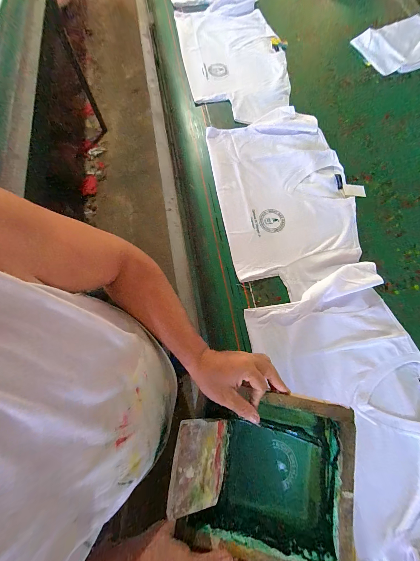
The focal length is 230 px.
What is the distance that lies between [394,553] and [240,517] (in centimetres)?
32.0

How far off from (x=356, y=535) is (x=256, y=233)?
0.665 metres

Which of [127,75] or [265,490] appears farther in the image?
[127,75]

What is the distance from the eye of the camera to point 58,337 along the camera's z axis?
23.9 cm

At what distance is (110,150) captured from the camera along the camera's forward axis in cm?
183.5

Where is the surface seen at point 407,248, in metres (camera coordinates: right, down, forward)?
(0.559, -0.094, 0.623)

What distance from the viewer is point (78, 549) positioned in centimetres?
29.3

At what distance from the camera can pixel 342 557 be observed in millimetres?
353

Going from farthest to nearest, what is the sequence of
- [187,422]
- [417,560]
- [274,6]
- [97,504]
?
[274,6]
[417,560]
[187,422]
[97,504]

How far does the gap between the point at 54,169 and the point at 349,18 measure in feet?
6.586

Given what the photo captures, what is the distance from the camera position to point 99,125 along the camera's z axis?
71.83 inches

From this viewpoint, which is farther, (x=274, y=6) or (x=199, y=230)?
(x=274, y=6)

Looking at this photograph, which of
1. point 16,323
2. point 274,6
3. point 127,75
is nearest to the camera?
point 16,323

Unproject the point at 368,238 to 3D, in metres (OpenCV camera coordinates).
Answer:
(0.454, -0.125, 0.635)

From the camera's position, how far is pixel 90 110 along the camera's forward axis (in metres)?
1.811

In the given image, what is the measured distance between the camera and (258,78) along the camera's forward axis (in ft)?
2.582

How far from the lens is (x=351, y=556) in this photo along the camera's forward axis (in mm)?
364

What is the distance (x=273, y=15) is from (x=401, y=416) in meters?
1.594

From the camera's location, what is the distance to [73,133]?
1.871 m

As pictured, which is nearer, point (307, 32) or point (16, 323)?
point (16, 323)

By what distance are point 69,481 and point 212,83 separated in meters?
1.069

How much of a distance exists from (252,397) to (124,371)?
0.200m

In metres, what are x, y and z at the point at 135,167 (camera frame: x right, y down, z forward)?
(-0.571, -0.893, 1.795)
